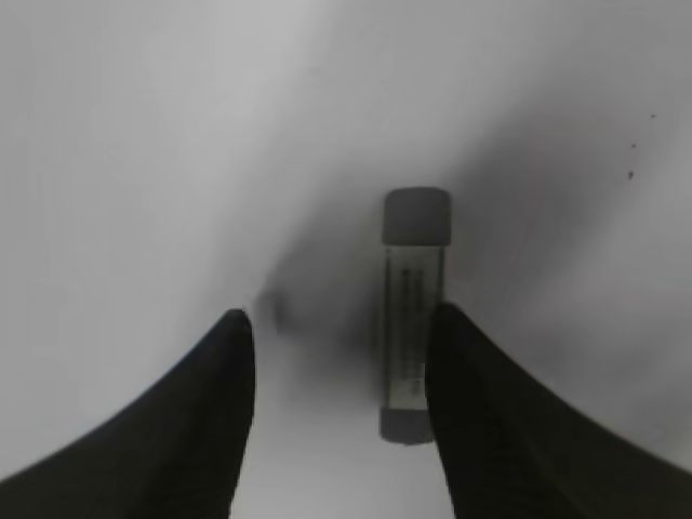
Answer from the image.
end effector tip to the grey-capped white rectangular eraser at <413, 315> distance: 0.019 m
